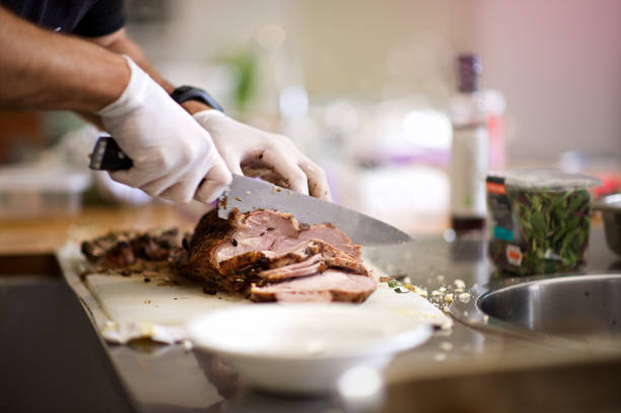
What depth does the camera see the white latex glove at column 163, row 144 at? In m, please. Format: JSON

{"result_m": 1.144}

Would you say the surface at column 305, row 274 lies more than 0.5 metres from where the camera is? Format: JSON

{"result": true}

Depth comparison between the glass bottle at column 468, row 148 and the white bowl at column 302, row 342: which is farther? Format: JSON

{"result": "glass bottle"}

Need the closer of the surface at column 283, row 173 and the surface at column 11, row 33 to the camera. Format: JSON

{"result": "surface at column 11, row 33"}

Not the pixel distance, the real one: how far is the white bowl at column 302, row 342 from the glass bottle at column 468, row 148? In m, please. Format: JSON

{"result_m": 0.669}

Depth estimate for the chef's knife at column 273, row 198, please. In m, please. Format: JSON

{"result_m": 1.220}

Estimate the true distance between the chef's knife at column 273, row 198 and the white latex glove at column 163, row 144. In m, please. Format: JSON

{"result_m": 0.148}

